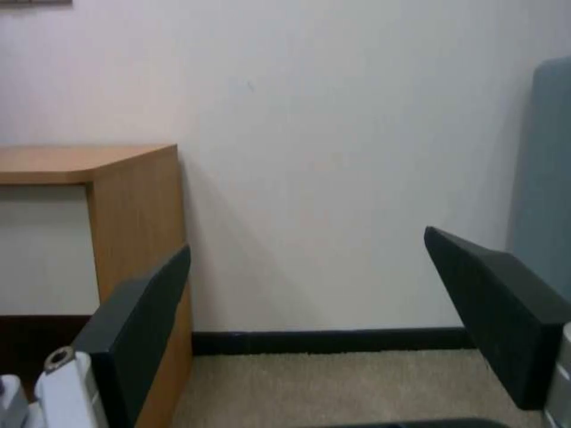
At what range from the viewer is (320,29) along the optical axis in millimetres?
648

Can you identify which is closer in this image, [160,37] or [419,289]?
[160,37]

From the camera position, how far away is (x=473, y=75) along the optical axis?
66.4 centimetres

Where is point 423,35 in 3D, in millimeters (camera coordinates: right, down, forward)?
(314, -304, 649)

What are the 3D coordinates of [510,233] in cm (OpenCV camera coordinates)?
(57.5, 3.6, 72.8)

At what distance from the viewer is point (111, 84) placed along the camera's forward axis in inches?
26.39

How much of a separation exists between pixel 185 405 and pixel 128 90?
56.8 centimetres

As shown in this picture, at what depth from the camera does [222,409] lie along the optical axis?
0.659 metres

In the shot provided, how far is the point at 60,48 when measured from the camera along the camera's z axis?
0.657m

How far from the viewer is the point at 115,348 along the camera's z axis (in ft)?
0.236

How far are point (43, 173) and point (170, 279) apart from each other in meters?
0.370

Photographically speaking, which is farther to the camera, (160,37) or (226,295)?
(226,295)

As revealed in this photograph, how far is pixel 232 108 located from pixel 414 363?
0.682 meters

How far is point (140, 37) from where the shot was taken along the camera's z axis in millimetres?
652

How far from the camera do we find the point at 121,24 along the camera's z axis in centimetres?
64.7

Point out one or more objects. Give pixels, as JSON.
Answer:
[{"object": "table", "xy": [71, 164]}]

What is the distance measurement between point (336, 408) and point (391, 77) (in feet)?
1.923
